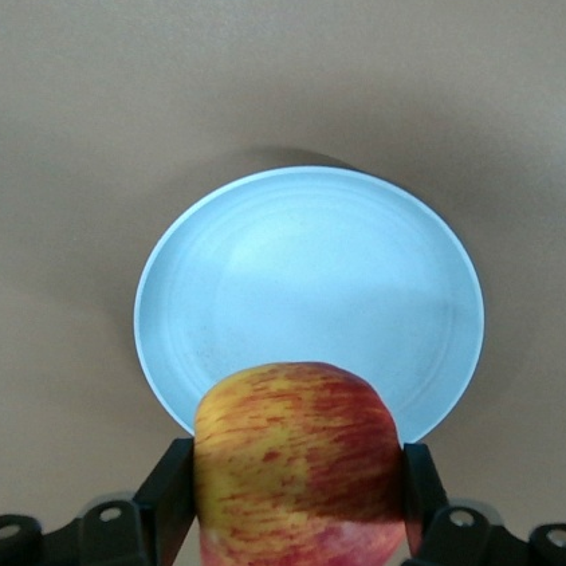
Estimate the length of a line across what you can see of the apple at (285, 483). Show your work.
Real size ≈ 5.7 cm
Edge pixels: (194, 490), (402, 476)
Size in the image = √((402 − 194)² + (490 − 476)²) = 208 px
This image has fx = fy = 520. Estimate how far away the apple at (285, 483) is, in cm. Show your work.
Depth = focal length × real size / size in the image = 520 × 5.7 / 208 = 14.2 cm
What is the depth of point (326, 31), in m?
0.257
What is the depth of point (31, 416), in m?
0.343
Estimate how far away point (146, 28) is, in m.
0.254
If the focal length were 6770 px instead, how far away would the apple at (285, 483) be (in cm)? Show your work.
Depth = focal length × real size / size in the image = 6770 × 5.7 / 208 = 185.5 cm
